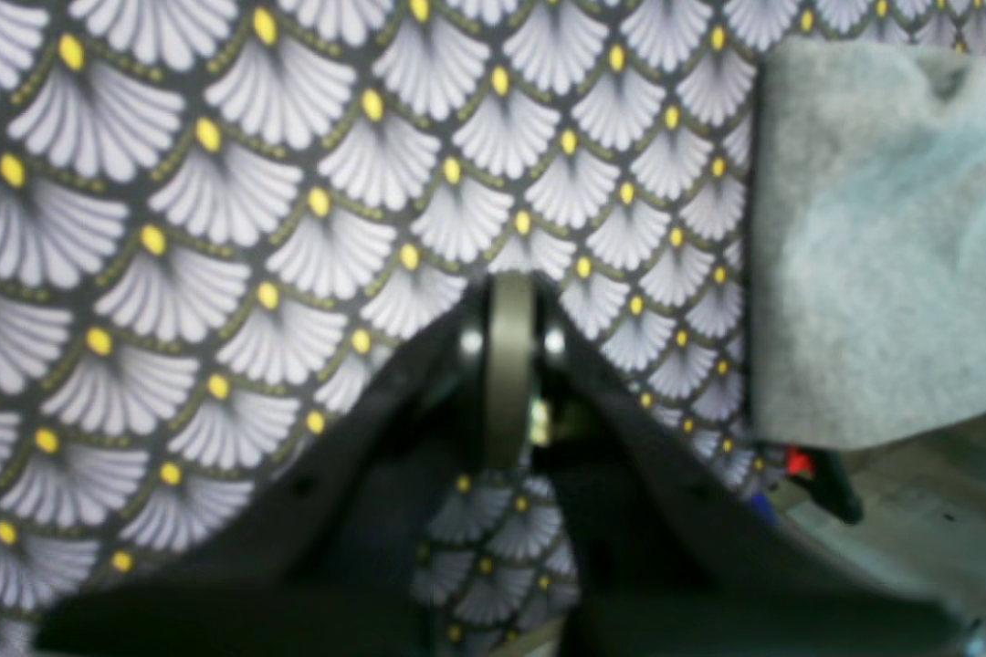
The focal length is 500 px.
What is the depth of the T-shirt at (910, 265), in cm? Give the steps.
Actual span ≈ 15.0 cm
Endpoints: (910, 46), (910, 434)
Span in pixels = 434 − 46 = 388 px
Distance from the camera = focal length × actual span / span in pixels = 500 × 15.0 / 388 = 19.3 cm
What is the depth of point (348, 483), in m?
0.07
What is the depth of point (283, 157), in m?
0.12
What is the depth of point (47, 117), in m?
0.10
